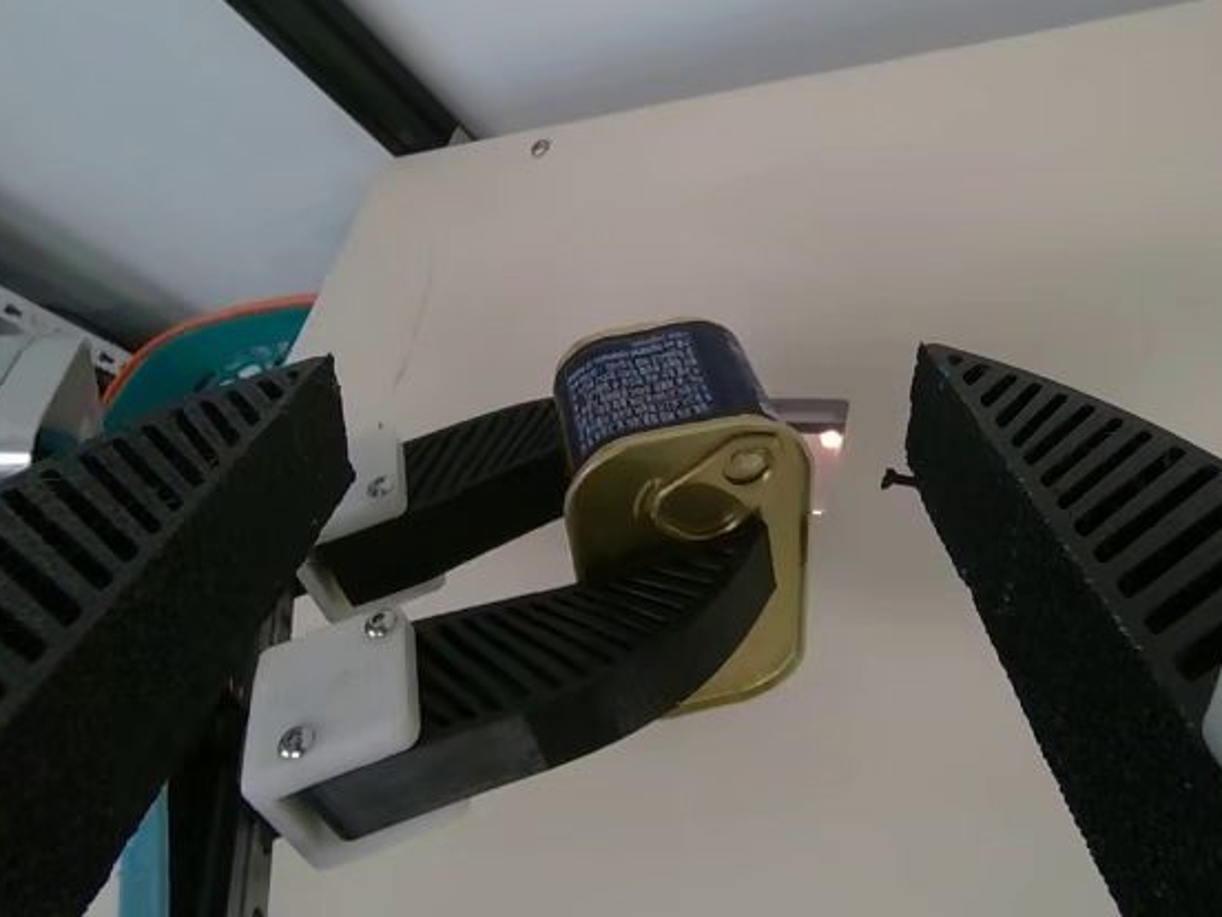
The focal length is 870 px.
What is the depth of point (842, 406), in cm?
37.1
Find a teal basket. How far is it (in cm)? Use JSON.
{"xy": [237, 344], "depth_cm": 79.0}
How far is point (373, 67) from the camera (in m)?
0.622
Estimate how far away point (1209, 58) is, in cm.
36.0
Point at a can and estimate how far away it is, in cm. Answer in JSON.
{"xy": [680, 353], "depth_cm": 20.1}
